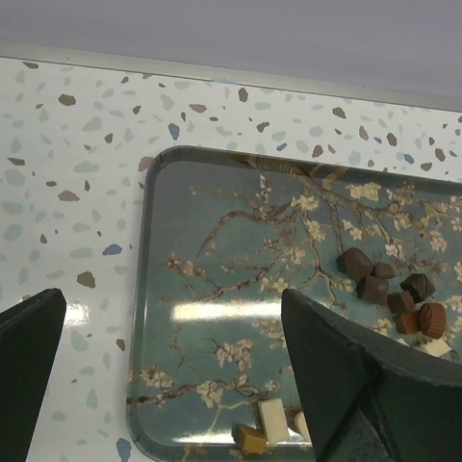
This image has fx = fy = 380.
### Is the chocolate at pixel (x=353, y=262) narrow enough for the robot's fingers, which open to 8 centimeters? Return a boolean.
true

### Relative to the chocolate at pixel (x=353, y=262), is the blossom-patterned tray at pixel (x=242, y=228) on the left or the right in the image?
left

